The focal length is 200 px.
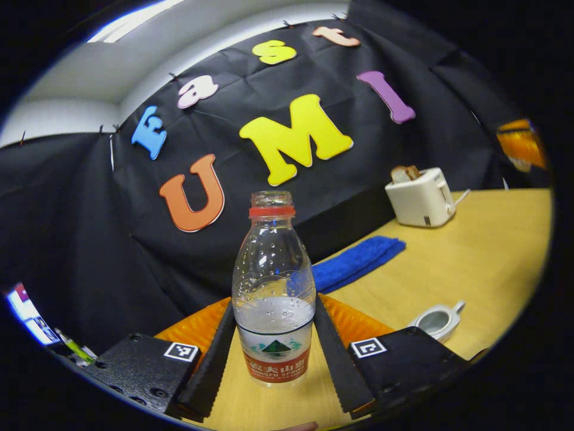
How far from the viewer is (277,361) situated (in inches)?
3.48

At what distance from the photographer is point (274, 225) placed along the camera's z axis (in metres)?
0.10

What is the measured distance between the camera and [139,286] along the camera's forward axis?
0.51 meters

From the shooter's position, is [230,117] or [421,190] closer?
[421,190]

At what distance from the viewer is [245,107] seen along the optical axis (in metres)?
0.55

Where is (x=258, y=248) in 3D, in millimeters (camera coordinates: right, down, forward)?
(-15, 21, 102)

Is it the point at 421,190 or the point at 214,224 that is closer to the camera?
the point at 421,190

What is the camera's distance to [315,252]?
22.84 inches

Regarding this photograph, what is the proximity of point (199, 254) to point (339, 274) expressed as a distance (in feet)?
1.46

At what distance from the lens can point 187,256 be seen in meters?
0.57

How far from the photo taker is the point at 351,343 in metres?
0.07

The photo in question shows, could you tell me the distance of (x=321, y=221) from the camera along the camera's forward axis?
56.8 cm

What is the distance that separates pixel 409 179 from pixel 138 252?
38.15 inches

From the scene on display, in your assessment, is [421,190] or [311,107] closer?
[421,190]

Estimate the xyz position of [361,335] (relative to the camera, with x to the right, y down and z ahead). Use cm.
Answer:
(4.0, 7.0, 7.6)

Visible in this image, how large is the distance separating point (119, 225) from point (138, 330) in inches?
18.56

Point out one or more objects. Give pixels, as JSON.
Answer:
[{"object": "clear water bottle", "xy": [273, 269]}, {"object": "small white teapot", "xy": [435, 321]}]

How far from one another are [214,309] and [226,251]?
0.49m
